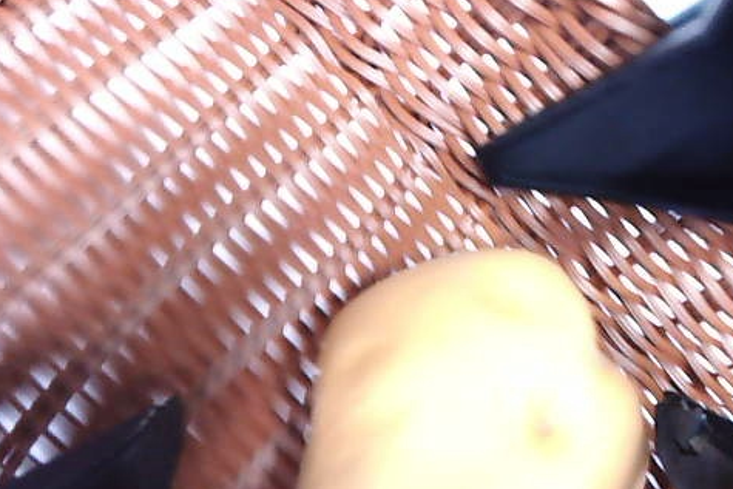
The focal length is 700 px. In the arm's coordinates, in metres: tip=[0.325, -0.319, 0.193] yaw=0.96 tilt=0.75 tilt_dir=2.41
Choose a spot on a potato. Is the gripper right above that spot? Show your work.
Potato: pixel (469, 483)
Spot straight below the gripper: (421, 418)
Offset right in the image ≈ 0.002 m
Offset up in the image ≈ -0.015 m
Image right, in the arm's axes = (cos(yaw), sin(yaw)) = (cos(0.96), sin(0.96)) = (0.574, 0.819)
Image up, in the arm's axes = (-sin(yaw), cos(yaw)) = (-0.819, 0.574)
Move = offset right · image right + offset up · image up = 0.002 · (0.574, 0.819) + (-0.015) · (-0.819, 0.574) = (0.013, -0.007) m
Target = tip + move = (0.325, -0.319) + (0.013, -0.007) = (0.338, -0.326) m
Distance to move = √(0.013² + (-0.007)²) = 0.015 m
Lined up (within 0.02 m)? 0.015 < 0.02, so yes
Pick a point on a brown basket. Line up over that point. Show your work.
Brown basket: pixel (202, 118)
Spot straight below the gripper: (421, 418)
Offset right in the image ≈ -0.046 m
Offset up in the image ≈ 0.061 m
Image right, in the arm's axes = (cos(yaw), sin(yaw)) = (cos(0.96), sin(0.96)) = (0.574, 0.819)
Image up, in the arm's axes = (-sin(yaw), cos(yaw)) = (-0.819, 0.574)
Move = offset right · image right + offset up · image up = -0.046 · (0.574, 0.819) + 0.061 · (-0.819, 0.574) = (-0.076, -0.003) m
Target = tip + move = (0.325, -0.319) + (-0.076, -0.003) = (0.249, -0.322) m
Distance to move = √((-0.076)² + (-0.003)²) = 0.076 m
Lined up before moving (within 0.02 m)? 0.076 ≥ 0.02, so no
